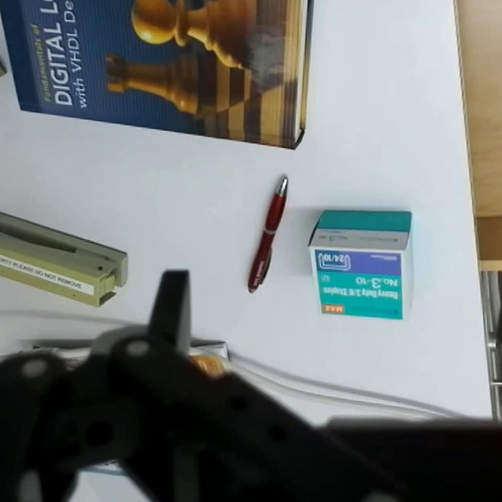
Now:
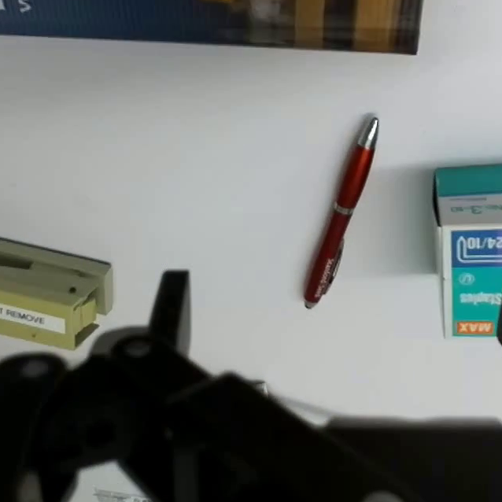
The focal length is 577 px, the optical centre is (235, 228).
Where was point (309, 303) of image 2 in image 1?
[251, 289]
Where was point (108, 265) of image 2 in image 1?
[125, 254]
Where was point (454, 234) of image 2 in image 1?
[316, 251]
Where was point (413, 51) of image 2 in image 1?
[293, 148]
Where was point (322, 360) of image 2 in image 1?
[262, 329]
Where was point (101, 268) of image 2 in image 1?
[120, 256]
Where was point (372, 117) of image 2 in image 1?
[284, 177]
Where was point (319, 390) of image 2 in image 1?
[260, 350]
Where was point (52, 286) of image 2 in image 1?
[88, 265]
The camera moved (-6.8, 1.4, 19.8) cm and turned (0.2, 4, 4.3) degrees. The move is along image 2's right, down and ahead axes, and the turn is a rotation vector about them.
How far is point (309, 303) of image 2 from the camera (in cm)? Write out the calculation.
Match in image 1: (251, 289)
Lens distortion: small
Without the rotation = (251, 289) rotated by (-0.2, -4, -4.3) degrees = (215, 291)
Disparity in x = 215 - 309 = -94 px
Pixels from centre = 215 - 235 = -20 px
Depth = (focal length * move right - pixels from centre * move ahead) / disparity = (577 * (-6.8) - (-20) * 19.8) / (-94) = (-3923.6 - (-396)) / (-94) = -3527.6 / (-94) = 37.5 cm
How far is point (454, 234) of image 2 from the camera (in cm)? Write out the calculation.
Match in image 1: (316, 251)
Lens distortion: small
Without the rotation = (316, 251) rotated by (-0.2, -4, -4.3) degrees = (277, 248)
Disparity in x = 277 - 454 = -177 px
Pixels from centre = 277 - 235 = 42 px
Depth = (focal length * move right - pixels from centre * move ahead) / disparity = (577 * (-6.8) - 42 * 19.8) / (-177) = (-3923.6 - 831.6) / (-177) = -4755.2 / (-177) = 26.9 cm
